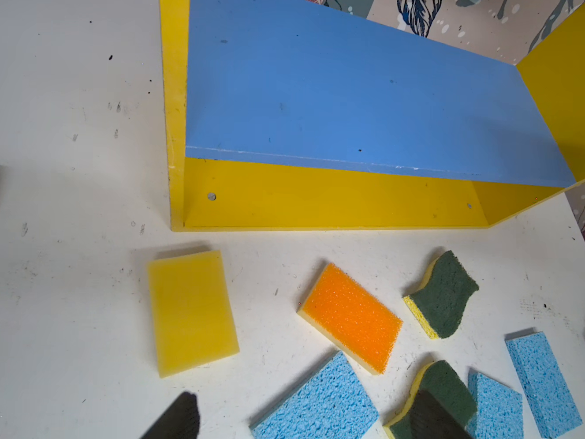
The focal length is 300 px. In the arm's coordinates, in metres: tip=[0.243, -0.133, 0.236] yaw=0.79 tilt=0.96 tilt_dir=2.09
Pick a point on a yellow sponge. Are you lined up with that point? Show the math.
Yellow sponge: at (193, 312)
Spot straight below the gripper: (214, 393)
Error right in the image ≈ -0.030 m
Error up in the image ≈ 0.064 m
Image right, in the arm's axes = (cos(yaw), sin(yaw)) = (cos(0.79), sin(0.79)) = (0.704, 0.710)
Image up, in the arm's axes = (-sin(yaw), cos(yaw)) = (-0.710, 0.704)
Move = error right * image right + error up * image up = -0.030 * (0.704, 0.710) + 0.064 * (-0.710, 0.704) = (-0.067, 0.024) m
New position = tip + move = (0.243, -0.133) + (-0.067, 0.024) = (0.176, -0.109) m
Length of the move = sqrt((-0.067)^2 + 0.024^2) = 0.071 m
Lined up (within 0.02 m)? 0.071 >= 0.02, so no
